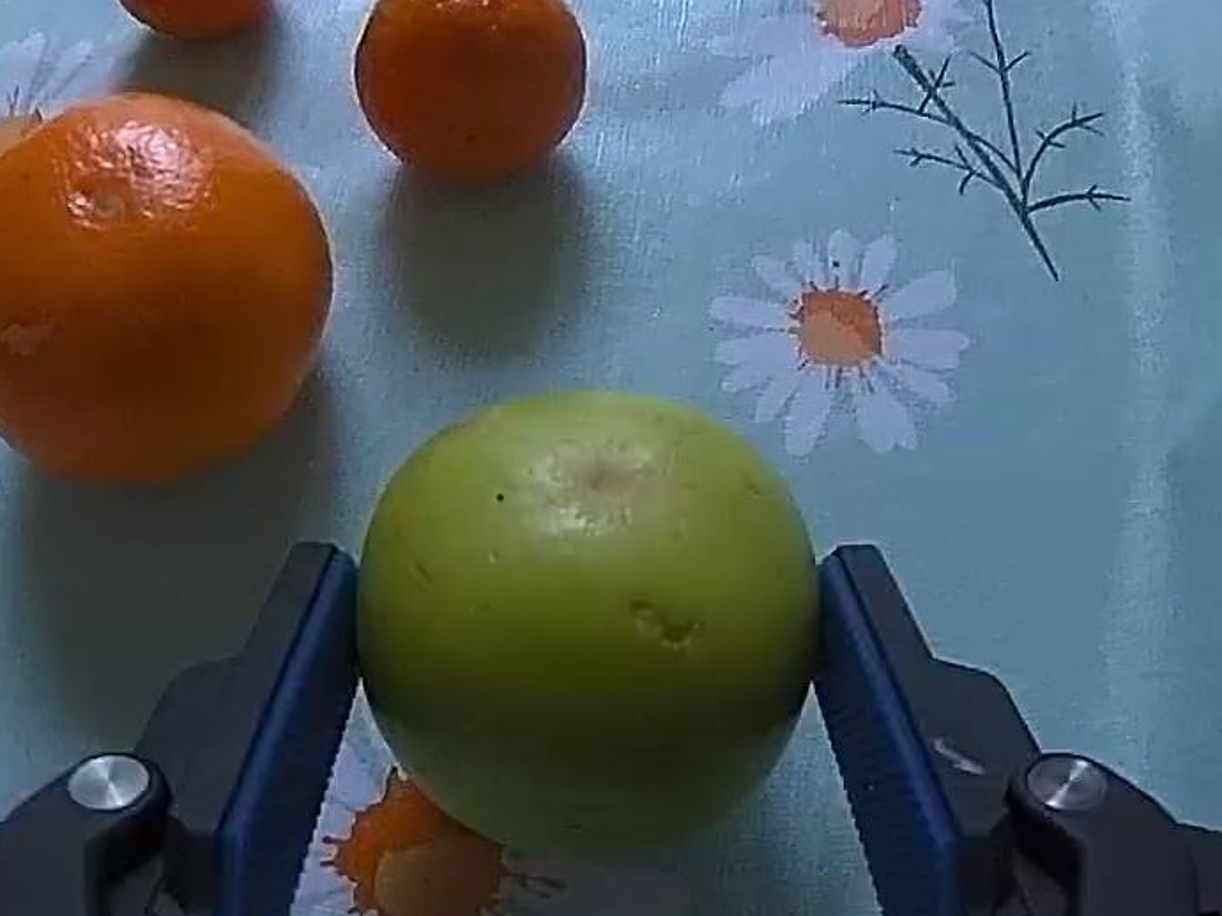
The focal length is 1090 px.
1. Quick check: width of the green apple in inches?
approximately 1.9 inches
